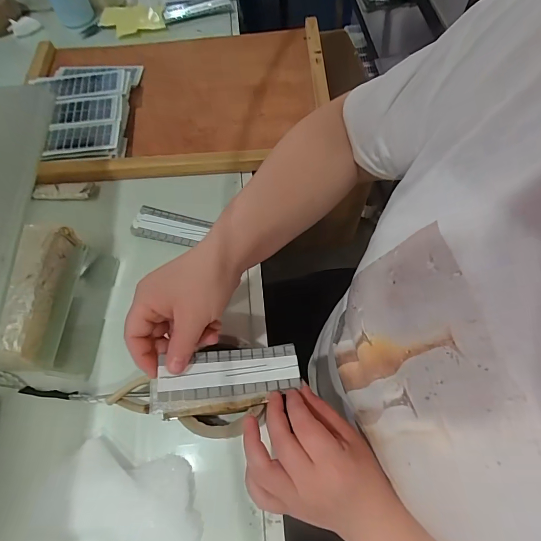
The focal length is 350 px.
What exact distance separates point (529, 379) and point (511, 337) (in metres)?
0.023

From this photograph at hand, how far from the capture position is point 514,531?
19.4cm

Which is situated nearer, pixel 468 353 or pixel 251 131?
pixel 468 353

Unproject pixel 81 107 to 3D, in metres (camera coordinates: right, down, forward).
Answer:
(-0.273, -0.235, 0.500)

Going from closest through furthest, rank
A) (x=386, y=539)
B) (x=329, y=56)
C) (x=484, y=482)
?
1. (x=484, y=482)
2. (x=386, y=539)
3. (x=329, y=56)

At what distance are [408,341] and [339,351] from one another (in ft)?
0.373

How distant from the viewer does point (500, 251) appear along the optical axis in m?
0.205

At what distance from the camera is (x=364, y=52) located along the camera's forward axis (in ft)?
4.722

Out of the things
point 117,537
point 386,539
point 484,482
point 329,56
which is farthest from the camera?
point 329,56

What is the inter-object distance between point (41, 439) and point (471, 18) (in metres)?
0.511

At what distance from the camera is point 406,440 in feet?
0.813

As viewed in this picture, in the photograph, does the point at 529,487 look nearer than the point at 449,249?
Yes

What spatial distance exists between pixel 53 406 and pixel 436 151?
42.4 centimetres

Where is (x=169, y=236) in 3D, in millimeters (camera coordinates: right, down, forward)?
(-128, -44, 441)

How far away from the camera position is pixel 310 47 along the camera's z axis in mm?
565

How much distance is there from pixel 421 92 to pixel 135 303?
27.7cm

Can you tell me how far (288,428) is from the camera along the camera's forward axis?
284 millimetres

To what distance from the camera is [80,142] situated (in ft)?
1.580

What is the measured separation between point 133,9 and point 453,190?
71.2 centimetres

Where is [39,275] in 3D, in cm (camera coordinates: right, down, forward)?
(-23.5, 0.5, 35.3)

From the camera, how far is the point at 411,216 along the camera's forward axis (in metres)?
0.271

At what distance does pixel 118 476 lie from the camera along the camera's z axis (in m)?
0.326

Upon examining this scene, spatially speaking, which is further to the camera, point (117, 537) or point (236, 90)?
point (236, 90)
